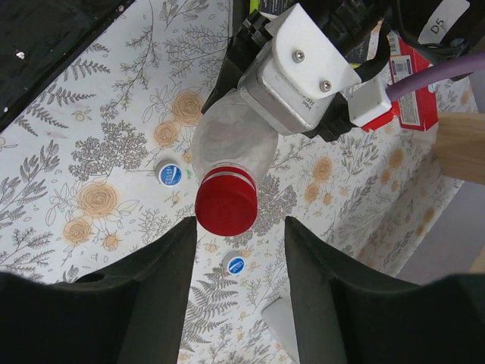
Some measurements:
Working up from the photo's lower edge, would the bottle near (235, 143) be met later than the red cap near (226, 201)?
yes
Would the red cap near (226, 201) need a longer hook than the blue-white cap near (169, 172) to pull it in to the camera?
no
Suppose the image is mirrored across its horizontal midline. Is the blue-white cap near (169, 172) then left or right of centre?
left
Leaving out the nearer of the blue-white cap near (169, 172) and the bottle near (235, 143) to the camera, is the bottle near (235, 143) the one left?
no
